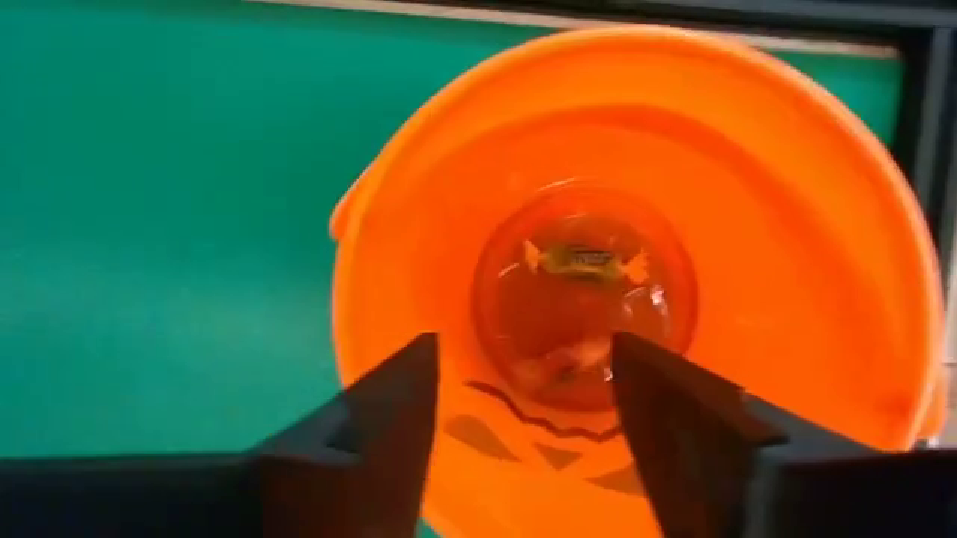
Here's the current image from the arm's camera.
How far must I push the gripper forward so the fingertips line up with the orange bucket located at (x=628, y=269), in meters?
About 0.121 m
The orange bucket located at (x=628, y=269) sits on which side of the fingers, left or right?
Right
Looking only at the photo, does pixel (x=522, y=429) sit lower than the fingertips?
Yes
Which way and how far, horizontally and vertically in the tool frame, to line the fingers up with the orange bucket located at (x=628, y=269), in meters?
0.057 m to the right, then 0.026 m down
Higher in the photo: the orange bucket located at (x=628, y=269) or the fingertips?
The orange bucket located at (x=628, y=269)
